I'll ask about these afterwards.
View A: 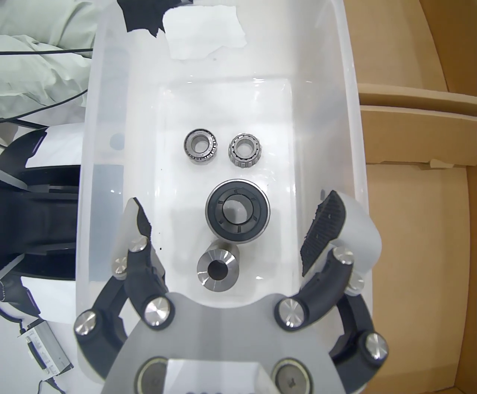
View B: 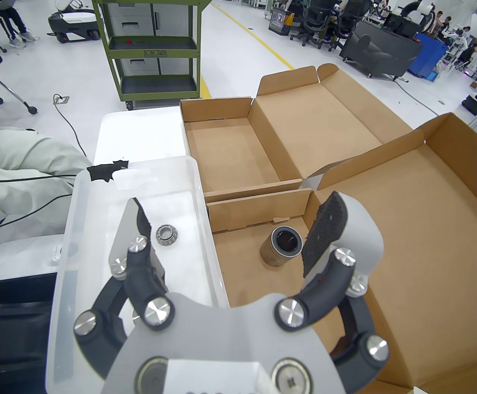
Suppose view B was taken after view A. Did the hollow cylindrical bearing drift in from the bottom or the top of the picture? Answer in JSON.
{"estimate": "the top"}
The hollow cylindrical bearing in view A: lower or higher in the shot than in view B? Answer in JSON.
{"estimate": "higher"}
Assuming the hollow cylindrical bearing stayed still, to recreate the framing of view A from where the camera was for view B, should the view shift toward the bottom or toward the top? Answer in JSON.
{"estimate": "toward the bottom"}
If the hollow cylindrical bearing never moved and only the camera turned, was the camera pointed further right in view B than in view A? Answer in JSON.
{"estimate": "yes"}
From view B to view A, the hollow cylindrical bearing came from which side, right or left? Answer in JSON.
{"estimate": "left"}
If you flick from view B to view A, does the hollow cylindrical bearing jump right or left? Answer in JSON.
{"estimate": "right"}
